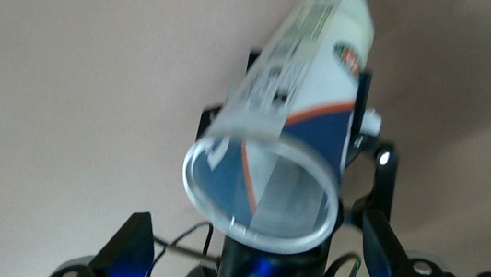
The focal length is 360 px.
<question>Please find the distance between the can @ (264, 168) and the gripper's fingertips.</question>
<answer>The distance separating the can @ (264, 168) from the fingertips is 2.4 centimetres.</answer>
